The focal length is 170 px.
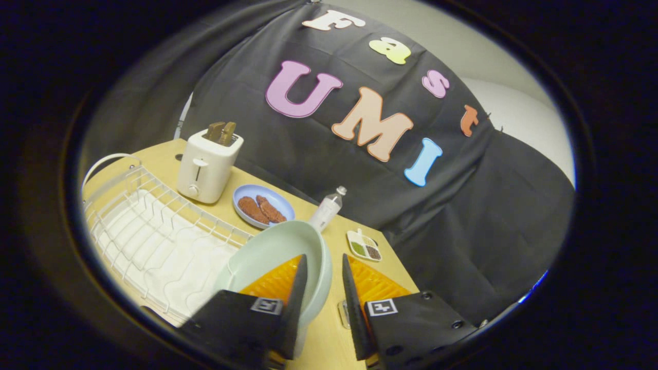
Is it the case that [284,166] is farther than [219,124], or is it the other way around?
[284,166]

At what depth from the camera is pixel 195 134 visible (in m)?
0.299

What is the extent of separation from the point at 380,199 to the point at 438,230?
21.32 inches

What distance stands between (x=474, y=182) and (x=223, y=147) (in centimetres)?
143.2

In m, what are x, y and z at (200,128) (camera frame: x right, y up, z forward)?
(-0.713, 0.394, 0.635)

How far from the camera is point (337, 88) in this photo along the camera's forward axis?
675 millimetres

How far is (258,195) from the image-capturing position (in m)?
0.540

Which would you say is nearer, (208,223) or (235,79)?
(208,223)

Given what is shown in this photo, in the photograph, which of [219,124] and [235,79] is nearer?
[219,124]

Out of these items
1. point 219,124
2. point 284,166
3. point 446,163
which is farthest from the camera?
point 446,163

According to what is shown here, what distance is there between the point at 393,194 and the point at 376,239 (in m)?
0.330

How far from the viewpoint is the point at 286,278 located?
0.330ft

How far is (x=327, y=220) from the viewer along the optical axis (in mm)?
528

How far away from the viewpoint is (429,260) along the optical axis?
0.921 meters

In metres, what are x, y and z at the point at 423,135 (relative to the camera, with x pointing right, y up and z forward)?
(0.531, 0.376, 0.829)

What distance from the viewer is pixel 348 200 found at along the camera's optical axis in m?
0.905

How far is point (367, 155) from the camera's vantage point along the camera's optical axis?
32.74 inches

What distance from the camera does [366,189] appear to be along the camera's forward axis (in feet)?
2.941

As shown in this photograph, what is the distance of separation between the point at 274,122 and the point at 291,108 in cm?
11.1

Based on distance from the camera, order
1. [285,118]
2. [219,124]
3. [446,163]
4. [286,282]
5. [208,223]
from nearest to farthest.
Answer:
[286,282] → [208,223] → [219,124] → [285,118] → [446,163]

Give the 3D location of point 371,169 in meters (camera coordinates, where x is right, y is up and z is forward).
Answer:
(0.205, 0.135, 0.861)

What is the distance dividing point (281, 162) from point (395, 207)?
69.3cm

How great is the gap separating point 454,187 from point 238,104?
57.22 inches
